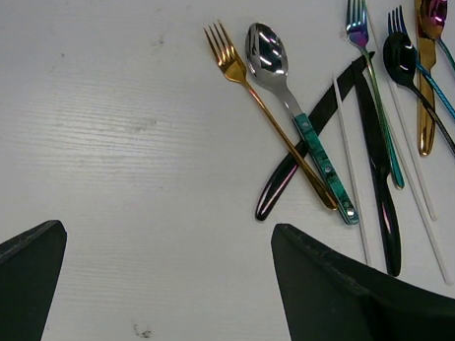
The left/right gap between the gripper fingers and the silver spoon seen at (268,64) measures 8.5 cm right.
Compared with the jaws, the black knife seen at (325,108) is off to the right.
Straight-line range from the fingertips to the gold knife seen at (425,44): 40.0 cm.
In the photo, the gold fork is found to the right of the gripper.
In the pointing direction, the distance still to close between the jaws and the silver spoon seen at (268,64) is 23.7 cm.
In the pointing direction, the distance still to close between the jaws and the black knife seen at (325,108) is 21.8 cm.
